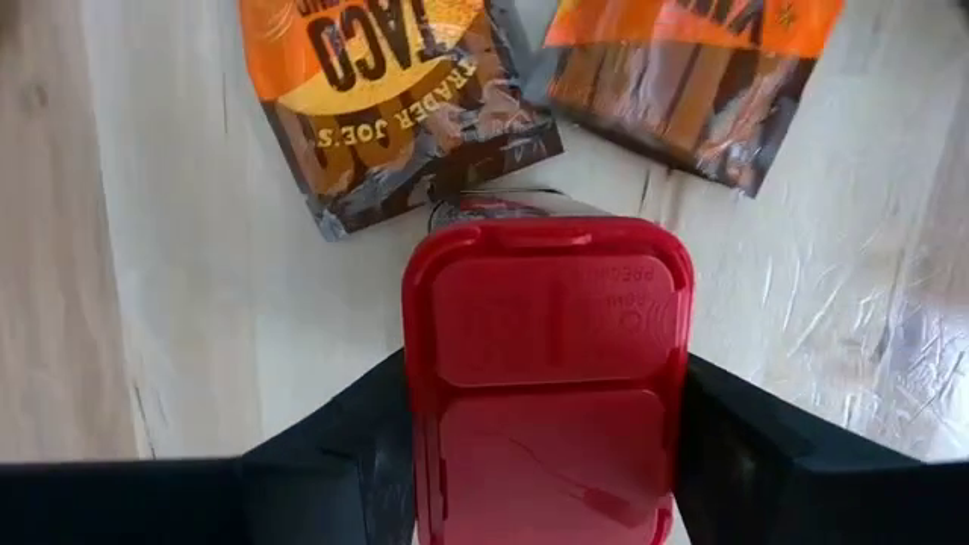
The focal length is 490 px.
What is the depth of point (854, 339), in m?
0.17
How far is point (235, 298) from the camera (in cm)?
16.2
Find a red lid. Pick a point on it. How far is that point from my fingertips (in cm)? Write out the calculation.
Where the fingertips would meet: pixel (540, 358), depth ≈ 10.9 cm
Red lid: pixel (550, 300), depth ≈ 7.4 cm
Forward = object depth - fingertip depth = 7.4 - 10.9 = -3.5 cm
Right of the fingertips ≈ -0.2 cm
Down from the fingertips ≈ -1.5 cm
Distance = √(forward² + right² + down²) = √((-3.5)² + (-0.2)² + (-1.5)²) = 3.8 cm
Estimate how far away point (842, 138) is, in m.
0.16
